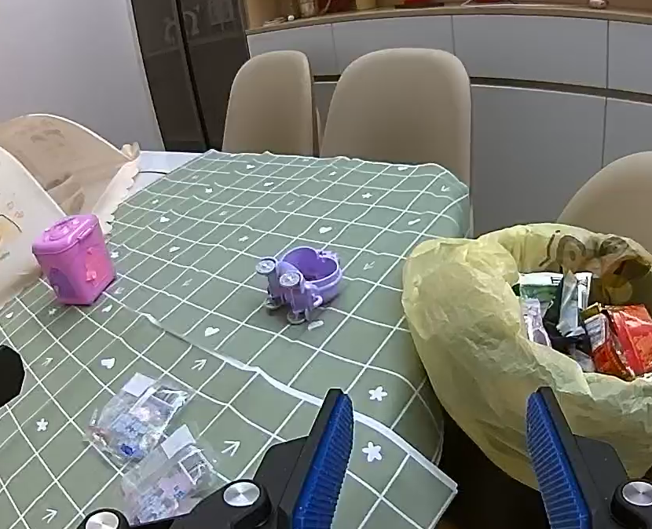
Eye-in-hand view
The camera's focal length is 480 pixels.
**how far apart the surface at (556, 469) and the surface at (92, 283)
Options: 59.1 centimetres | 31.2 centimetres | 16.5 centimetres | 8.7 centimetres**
59.1 centimetres

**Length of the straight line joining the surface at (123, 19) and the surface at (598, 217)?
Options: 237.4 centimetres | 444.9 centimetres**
237.4 centimetres

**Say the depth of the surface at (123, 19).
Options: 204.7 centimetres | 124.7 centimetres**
204.7 centimetres

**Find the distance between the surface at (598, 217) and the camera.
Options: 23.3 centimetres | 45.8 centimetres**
45.8 centimetres

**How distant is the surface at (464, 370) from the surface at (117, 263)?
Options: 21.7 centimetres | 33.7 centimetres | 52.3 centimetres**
52.3 centimetres

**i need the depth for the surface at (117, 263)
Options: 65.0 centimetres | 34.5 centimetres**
65.0 centimetres

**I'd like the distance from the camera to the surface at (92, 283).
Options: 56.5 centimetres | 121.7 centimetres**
56.5 centimetres

